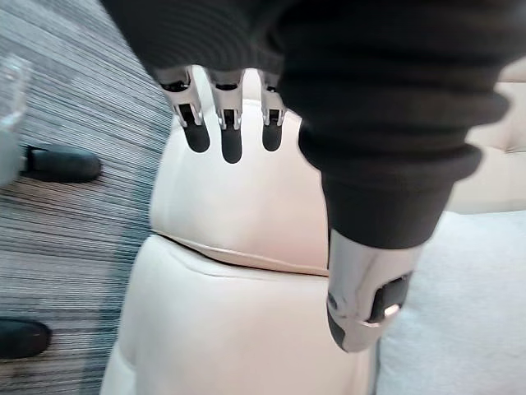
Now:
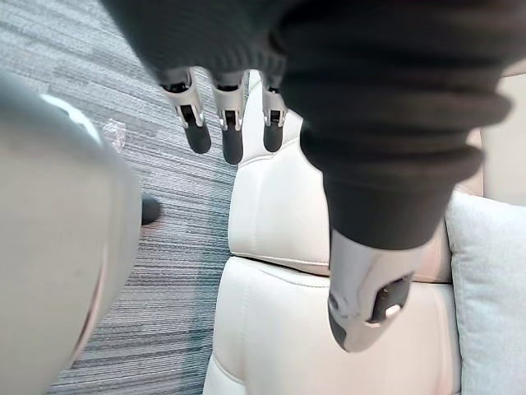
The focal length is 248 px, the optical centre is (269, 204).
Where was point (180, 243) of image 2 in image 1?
[94, 212]
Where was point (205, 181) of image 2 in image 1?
[132, 146]
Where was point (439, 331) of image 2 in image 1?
hidden
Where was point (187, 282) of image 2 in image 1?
[101, 257]
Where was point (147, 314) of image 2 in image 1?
[47, 287]
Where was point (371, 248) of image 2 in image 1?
on the gripper
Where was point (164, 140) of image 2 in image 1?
[82, 90]
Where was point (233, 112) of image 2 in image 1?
on the gripper
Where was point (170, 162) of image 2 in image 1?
[88, 117]
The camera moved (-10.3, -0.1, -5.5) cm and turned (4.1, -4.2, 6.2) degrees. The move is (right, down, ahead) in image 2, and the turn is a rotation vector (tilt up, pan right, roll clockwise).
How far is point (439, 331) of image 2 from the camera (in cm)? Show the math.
Same point in image 1: hidden, so can't triangulate
Estimated depth: about 40.6 cm
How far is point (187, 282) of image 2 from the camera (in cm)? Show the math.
Same point in image 1: (101, 257)
Lens distortion: small
Corrected for the turn = (101, 257) rotated by (-4.1, 4.2, -6.2) degrees = (131, 290)
Shift in x = 131 - 187 = -56 px
Pixels from centre = 131 - 269 = -138 px
Depth = (focal length * move right - pixels from centre * move ahead) / shift = (248 * (-10.3) - (-138) * (-5.5)) / (-56) = (-2554.4 - 759) / (-56) = -3313.4 / (-56) = 59.2 cm
